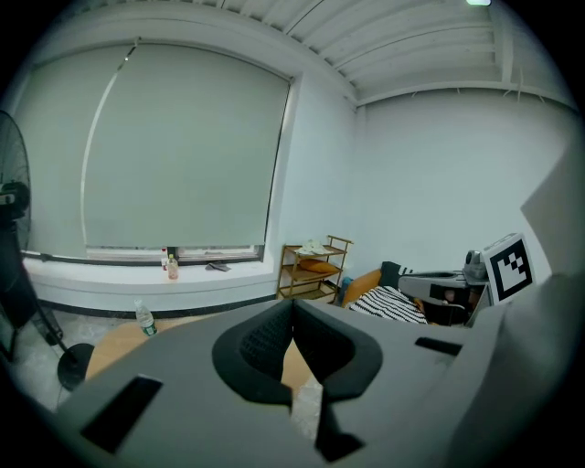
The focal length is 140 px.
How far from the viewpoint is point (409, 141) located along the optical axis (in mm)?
1227

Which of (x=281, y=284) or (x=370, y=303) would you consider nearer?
(x=370, y=303)

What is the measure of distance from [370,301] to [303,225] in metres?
1.019

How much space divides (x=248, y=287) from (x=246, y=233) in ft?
1.819

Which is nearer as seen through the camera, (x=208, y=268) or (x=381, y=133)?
(x=208, y=268)

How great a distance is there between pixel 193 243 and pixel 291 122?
152.6 centimetres

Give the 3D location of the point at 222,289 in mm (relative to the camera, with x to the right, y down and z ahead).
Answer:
(-668, 552, 1157)

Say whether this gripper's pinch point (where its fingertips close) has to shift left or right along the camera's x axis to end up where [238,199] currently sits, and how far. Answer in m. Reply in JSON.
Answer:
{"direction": "left", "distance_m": 0.547}

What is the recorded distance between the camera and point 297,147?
1.263 metres

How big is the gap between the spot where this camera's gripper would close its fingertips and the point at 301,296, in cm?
165.1

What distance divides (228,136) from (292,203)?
89.0 cm

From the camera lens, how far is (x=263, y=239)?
1.528m

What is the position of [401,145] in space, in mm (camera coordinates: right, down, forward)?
(1337, -1054, 1316)

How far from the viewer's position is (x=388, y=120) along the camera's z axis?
4.547ft

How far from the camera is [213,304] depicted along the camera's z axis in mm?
1125

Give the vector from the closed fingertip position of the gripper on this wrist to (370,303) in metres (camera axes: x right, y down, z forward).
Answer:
(0.681, 0.605, 0.970)

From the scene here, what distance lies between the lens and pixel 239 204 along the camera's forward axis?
4.209ft

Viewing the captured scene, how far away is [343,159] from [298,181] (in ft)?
2.711

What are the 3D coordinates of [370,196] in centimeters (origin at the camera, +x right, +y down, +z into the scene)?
(101.3, -44.3, 168.7)

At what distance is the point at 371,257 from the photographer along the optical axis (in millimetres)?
1679

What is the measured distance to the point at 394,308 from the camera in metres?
1.009

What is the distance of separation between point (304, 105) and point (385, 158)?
3.880ft

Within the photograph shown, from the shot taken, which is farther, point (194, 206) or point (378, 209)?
point (378, 209)

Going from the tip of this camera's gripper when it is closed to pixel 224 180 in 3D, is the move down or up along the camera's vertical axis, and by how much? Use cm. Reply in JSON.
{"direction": "up", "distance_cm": 50.7}

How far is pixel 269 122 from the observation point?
1.229 m
